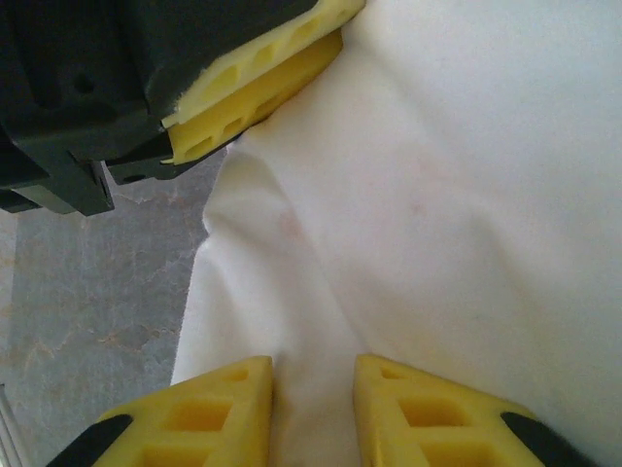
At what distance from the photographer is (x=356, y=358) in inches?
3.59

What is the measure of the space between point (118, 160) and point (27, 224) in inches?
18.03

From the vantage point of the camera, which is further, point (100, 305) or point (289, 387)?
point (100, 305)

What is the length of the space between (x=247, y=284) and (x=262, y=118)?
5.3 centimetres

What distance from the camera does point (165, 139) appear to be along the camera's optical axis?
0.094 metres

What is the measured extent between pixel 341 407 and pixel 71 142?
7.9cm

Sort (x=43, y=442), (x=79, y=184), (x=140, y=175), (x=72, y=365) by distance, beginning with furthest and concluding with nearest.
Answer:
(x=43, y=442), (x=72, y=365), (x=140, y=175), (x=79, y=184)

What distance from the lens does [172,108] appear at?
0.235 ft

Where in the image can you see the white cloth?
[437, 195]

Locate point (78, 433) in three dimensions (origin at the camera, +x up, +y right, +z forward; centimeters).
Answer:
(-16.3, -19.0, 30.2)

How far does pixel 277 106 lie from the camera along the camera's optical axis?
0.118 m

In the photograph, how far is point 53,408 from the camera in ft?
1.144

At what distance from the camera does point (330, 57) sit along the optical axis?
0.353 ft

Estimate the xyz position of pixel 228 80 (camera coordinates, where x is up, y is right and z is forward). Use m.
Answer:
(0.031, -0.018, 0.077)

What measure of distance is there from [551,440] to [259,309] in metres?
0.071

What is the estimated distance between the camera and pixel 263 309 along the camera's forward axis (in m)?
0.105

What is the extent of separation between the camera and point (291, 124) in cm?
11.4

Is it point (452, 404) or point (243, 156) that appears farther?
point (243, 156)
